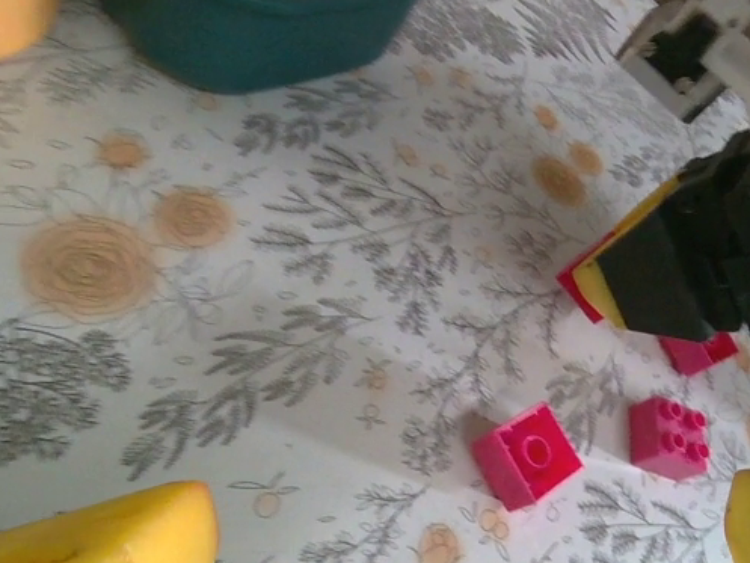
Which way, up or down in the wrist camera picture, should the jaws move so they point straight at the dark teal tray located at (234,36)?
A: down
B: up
B
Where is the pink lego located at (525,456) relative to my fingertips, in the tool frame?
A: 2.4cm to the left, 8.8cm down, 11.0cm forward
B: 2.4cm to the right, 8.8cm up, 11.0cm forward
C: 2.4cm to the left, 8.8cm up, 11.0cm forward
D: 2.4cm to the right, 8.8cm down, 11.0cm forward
D
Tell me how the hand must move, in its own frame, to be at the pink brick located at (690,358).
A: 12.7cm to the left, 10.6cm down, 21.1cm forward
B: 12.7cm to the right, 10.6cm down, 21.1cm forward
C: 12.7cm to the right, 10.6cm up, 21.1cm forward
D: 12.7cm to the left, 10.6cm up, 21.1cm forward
B
